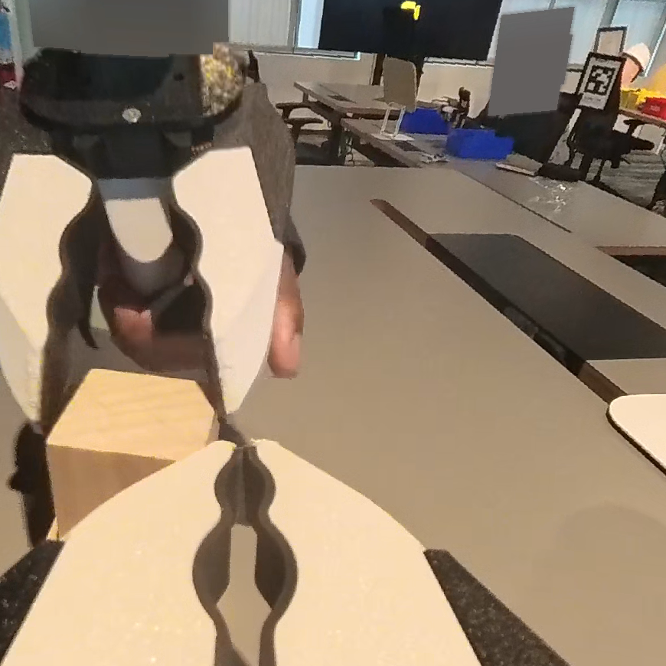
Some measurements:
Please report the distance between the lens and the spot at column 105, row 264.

It's 0.234 meters away.

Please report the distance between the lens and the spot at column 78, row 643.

It's 0.065 meters away.

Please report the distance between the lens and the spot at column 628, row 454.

It's 0.342 meters away.

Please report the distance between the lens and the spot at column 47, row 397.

It's 0.153 meters away.

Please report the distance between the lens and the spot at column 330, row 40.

It's 5.659 meters away.

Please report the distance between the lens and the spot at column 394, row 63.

It's 4.690 meters away.

